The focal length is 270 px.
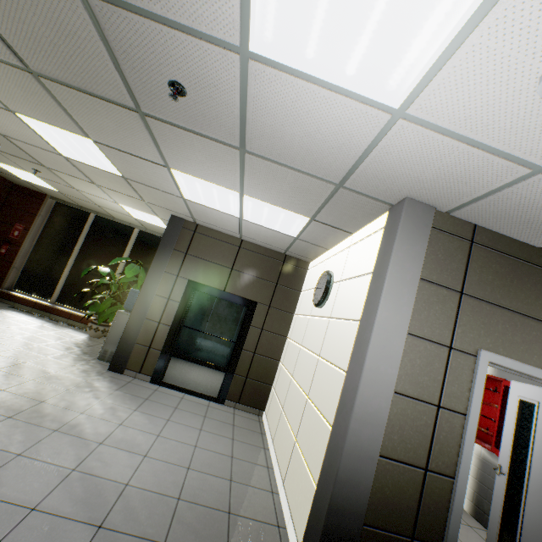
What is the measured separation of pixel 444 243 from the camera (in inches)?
97.7

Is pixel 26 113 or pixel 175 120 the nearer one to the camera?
pixel 175 120

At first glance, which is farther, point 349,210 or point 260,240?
point 260,240

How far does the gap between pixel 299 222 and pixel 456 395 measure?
2.64 m

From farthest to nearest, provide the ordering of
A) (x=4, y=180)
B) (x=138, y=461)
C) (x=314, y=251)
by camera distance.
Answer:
1. (x=4, y=180)
2. (x=314, y=251)
3. (x=138, y=461)

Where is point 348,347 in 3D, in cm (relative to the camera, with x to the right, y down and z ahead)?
(76, 76, 267)

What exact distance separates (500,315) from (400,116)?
6.59 feet

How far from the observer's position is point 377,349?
224 cm

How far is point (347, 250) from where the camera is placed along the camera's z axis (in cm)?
371

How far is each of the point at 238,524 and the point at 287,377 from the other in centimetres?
222

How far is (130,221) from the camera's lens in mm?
7973

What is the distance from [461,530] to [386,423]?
3.14 meters

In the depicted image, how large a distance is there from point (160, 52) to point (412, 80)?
1594 mm

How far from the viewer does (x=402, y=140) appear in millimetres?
1861

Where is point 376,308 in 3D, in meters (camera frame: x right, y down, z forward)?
(0.91, 0.32, 2.33)

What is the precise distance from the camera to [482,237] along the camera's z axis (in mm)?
2537

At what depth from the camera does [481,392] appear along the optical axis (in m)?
2.27

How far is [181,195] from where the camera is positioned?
4.41 metres

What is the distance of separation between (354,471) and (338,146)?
8.27 feet

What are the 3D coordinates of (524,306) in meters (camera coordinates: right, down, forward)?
(2.33, 0.32, 2.49)

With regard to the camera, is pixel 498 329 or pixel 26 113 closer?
pixel 498 329

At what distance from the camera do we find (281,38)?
4.78 feet

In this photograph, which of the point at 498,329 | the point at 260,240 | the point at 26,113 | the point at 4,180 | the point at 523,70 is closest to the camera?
the point at 523,70
